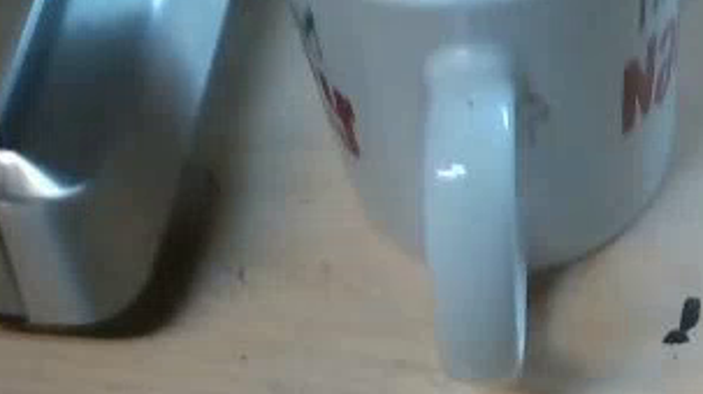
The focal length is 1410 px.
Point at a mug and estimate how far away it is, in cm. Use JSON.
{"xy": [488, 49], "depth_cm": 25.5}
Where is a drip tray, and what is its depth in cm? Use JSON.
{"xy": [45, 79], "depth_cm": 29.8}
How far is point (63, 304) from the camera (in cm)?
31.2
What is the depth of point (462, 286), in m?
0.26
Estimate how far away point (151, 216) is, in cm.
31.5
